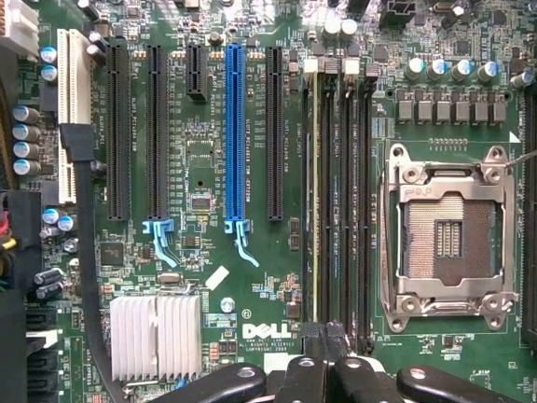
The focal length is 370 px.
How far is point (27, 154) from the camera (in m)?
0.185
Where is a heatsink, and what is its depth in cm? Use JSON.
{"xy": [154, 335], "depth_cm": 19.0}
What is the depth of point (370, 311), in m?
0.199
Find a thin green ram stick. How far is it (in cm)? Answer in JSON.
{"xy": [316, 199], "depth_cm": 19.7}
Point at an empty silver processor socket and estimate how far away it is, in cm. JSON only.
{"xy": [449, 237], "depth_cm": 20.2}
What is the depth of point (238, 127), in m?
0.188
